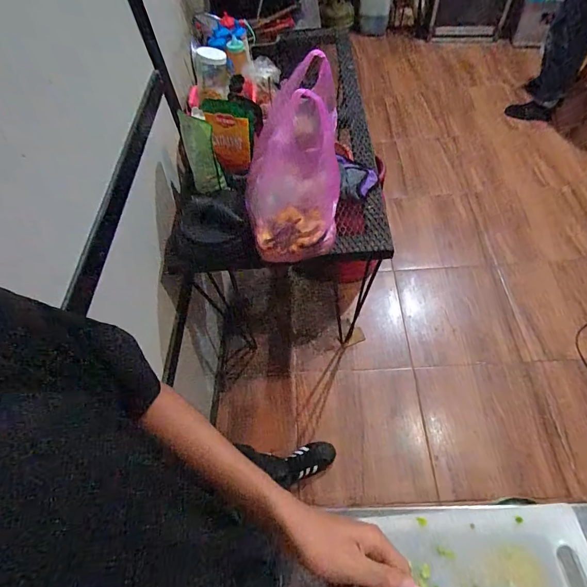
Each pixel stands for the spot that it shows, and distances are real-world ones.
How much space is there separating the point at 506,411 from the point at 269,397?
0.974 m

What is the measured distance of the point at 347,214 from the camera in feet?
3.392

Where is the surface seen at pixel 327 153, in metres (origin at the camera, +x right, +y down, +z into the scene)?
(0.080, -0.327, 0.869)

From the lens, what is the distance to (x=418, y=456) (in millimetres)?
1394

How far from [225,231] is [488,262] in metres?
1.513

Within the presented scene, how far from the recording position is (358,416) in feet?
4.955

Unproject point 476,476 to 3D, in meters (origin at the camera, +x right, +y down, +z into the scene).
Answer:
(0.717, 0.717, 1.458)

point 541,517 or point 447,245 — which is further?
point 447,245

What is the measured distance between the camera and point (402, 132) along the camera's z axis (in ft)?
8.232

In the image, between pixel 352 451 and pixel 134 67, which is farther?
pixel 352 451

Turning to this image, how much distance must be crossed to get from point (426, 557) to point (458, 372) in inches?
42.90

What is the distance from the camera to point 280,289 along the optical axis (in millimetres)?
1733

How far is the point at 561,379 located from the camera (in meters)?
1.556

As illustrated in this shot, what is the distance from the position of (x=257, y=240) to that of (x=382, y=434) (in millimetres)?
978

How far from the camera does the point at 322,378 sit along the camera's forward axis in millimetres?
1608

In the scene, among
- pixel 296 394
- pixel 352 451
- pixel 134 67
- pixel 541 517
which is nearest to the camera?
pixel 541 517

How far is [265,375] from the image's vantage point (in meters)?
1.620

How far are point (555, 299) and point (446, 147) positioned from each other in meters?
1.248

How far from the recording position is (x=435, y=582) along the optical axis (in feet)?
1.912

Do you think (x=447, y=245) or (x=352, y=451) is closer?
(x=352, y=451)

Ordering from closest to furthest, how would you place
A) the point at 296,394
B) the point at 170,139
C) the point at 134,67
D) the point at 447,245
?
the point at 134,67 < the point at 170,139 < the point at 296,394 < the point at 447,245

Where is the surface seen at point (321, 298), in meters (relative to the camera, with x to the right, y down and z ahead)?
(0.129, 0.025, 1.740)

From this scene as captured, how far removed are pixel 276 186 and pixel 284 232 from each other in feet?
0.444
